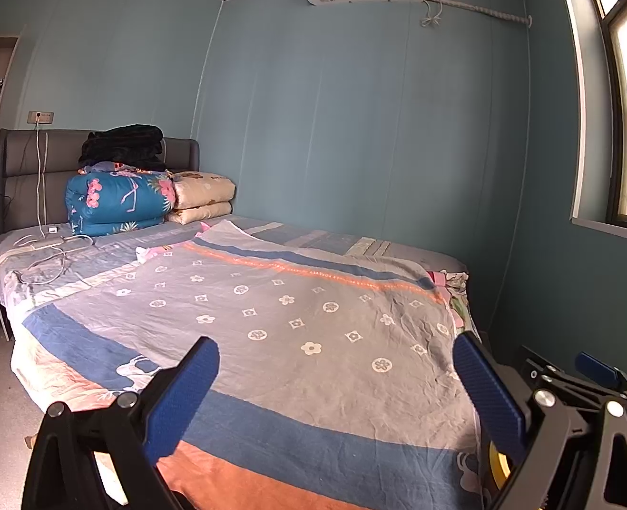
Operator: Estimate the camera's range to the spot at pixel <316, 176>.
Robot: Approximately 2.03 m.
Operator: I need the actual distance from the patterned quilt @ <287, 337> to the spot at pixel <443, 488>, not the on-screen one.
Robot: Approximately 0.47 m.
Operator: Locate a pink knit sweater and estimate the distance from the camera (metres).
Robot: I can't see the pink knit sweater here.
